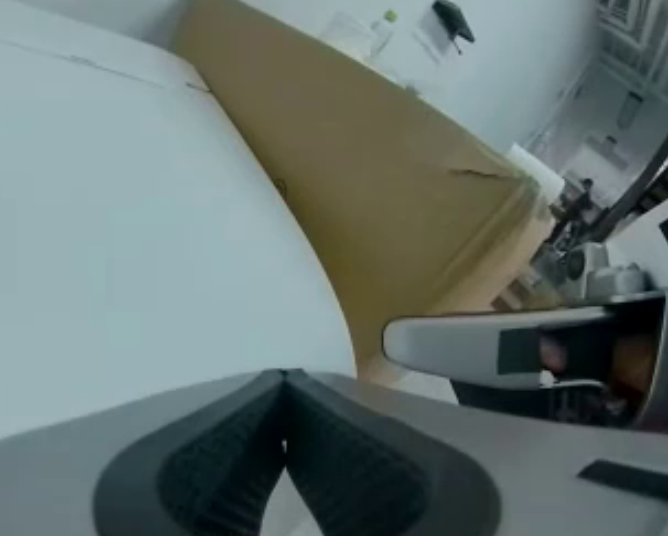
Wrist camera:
quick q: the spot at (5,106) under 0.09 metres from the cam?

no

What is the depth value of the spot at (532,14) in m? Roughly is fine. Answer in a sentence.

In camera coordinates, the spot at (532,14) has a depth of 1.50 metres.

What distance is the spot at (391,133) from the camera at in m? Roughly is fine. Answer in a sentence.

Measured from the camera, the spot at (391,133) is 0.33 metres away.

